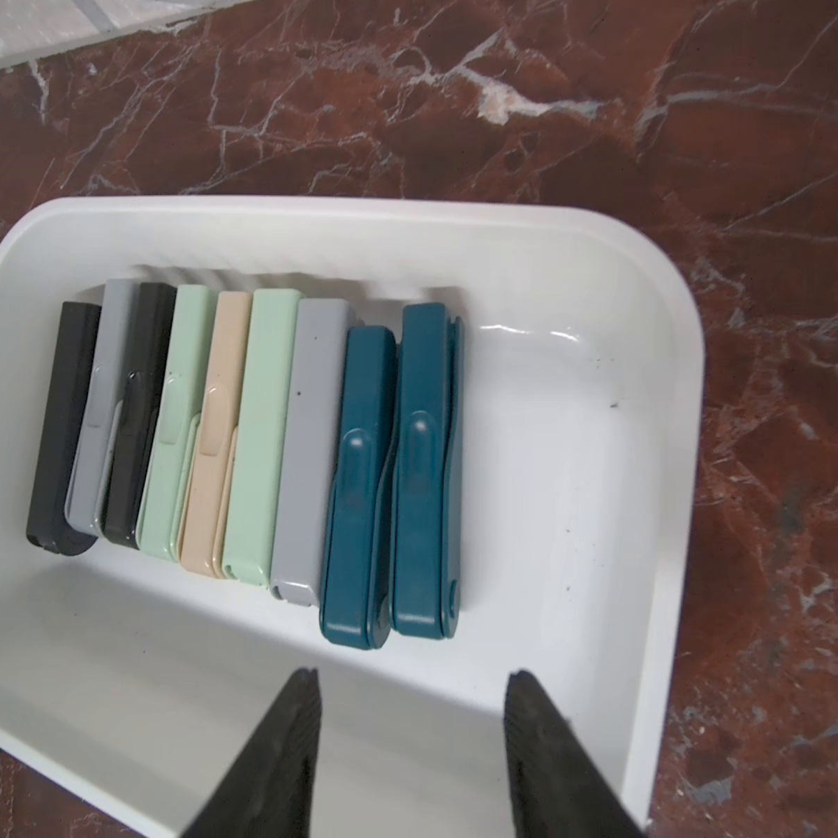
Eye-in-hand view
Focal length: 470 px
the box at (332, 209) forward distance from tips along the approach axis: 151 mm.
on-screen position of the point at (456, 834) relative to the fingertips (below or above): Below.
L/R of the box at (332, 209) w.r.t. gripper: Left.
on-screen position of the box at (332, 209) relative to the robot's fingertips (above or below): Above.
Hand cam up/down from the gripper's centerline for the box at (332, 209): Up.
